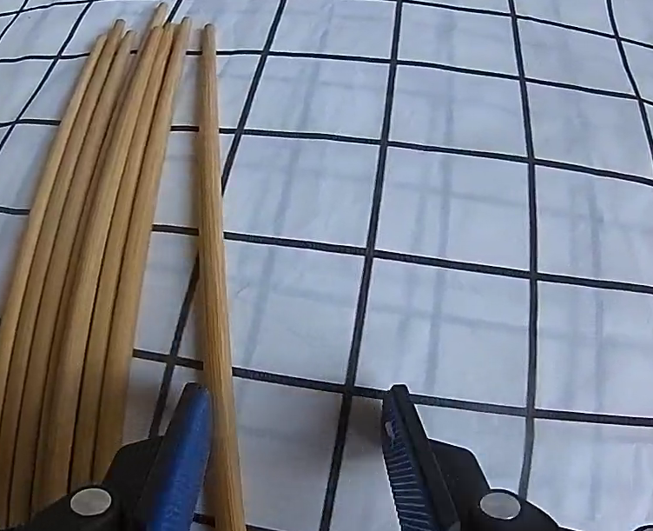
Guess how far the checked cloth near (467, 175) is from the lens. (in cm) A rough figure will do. 16
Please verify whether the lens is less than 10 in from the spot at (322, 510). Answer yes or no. yes
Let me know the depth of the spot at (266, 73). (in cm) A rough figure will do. 18
